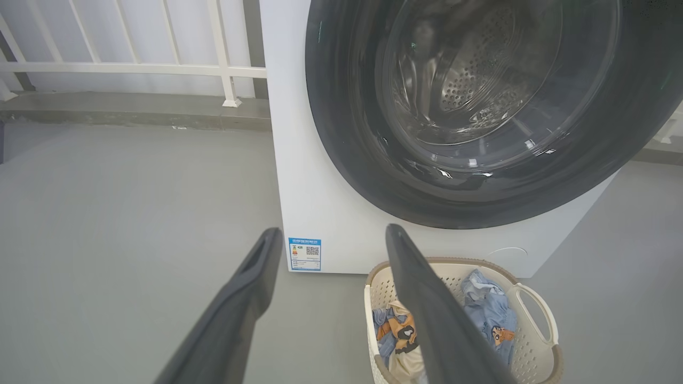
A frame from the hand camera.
> I'm trying to figure out how much farther back the white railing near column 133, row 68 is than point column 337, row 326. Any idea?
[A] 49.7 cm
[B] 86.8 cm
[C] 28.4 cm
[D] 16.2 cm
C
> how far is it the white railing near column 133, row 68 to point column 522, row 88
[A] 187.1 cm
[B] 27.2 cm
[C] 98.4 cm
[D] 51.8 cm
C
> closest to cam between point column 332, row 109 and point column 287, row 289?
[A] point column 287, row 289
[B] point column 332, row 109
B
> the depth at point column 522, row 88?
[A] 38.0 cm
[B] 75.9 cm
[C] 53.7 cm
A
> I'd like the distance from the camera to point column 128, row 248.
[A] 31.8 cm
[B] 50.3 cm
[C] 20.1 cm
B
> distance from point column 388, row 351 to point column 128, row 248?
[A] 74.3 cm
[B] 35.8 cm
[C] 51.5 cm
[D] 107.0 cm
C
> Distance of point column 532, row 184 relative to point column 287, row 289?
[A] 45.4 cm
[B] 25.7 cm
A
